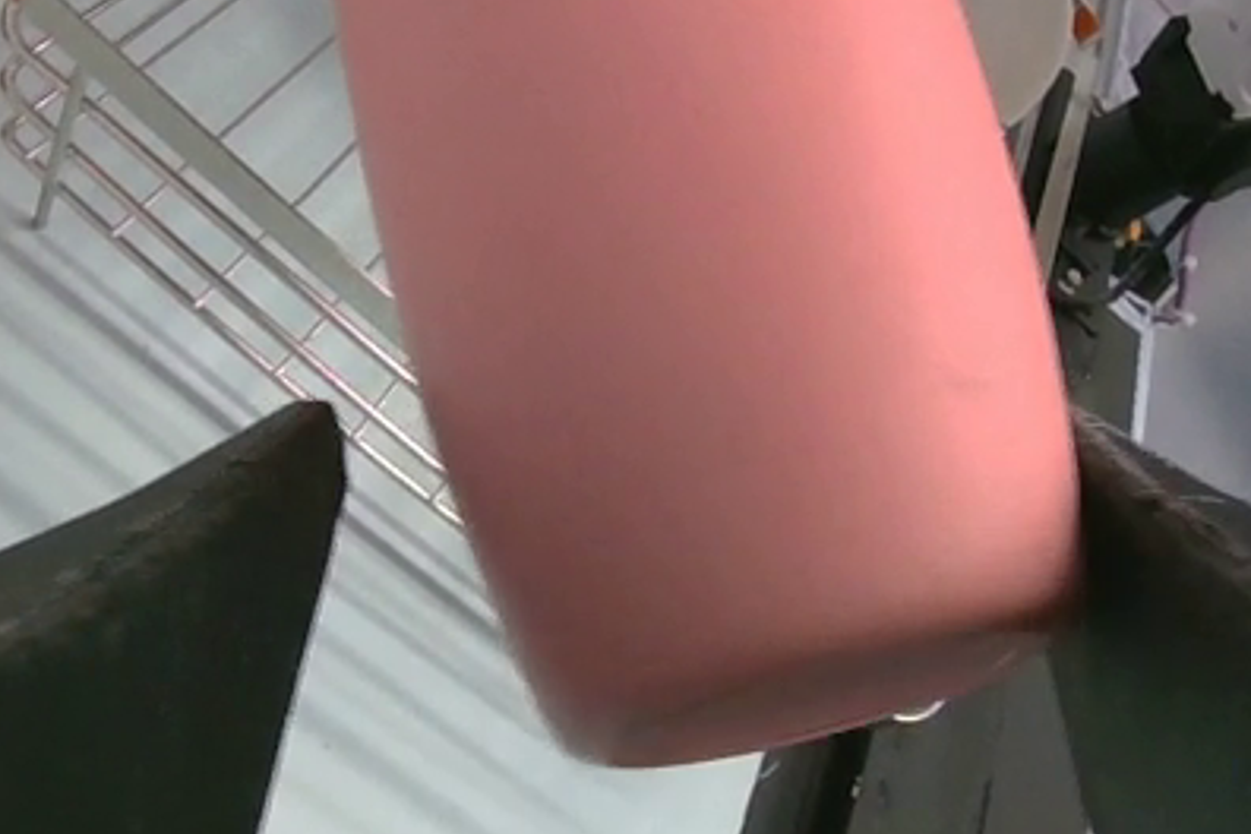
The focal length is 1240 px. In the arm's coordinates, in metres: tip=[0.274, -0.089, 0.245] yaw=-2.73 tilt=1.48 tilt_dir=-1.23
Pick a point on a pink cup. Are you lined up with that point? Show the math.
Pink cup: at (699, 213)
Spot straight below the gripper: (671, 434)
Gap right in the picture ≈ -0.024 m, after correcting for the viewing angle (in raw pixels, the point is right of the landing spot)
Gap up in the picture ≈ 0.000 m
Picture right, in the arm's axes = (cos(yaw), sin(yaw)) = (cos(-2.73), sin(-2.73)) = (-0.916, -0.400)
Picture up, in the arm's axes = (-sin(yaw), cos(yaw)) = (0.400, -0.916)
Move = gap right × picture right + gap up × picture up = -0.024 × (-0.916, -0.400) + 0.000 × (0.400, -0.916) = (0.022, 0.010) m
Target = tip + move = (0.274, -0.089) + (0.022, 0.010) = (0.296, -0.079) m
Distance to move = √(0.022² + 0.010²) = 0.024 m
Lined up (within 0.02 m)? 0.024 ≥ 0.02, so no
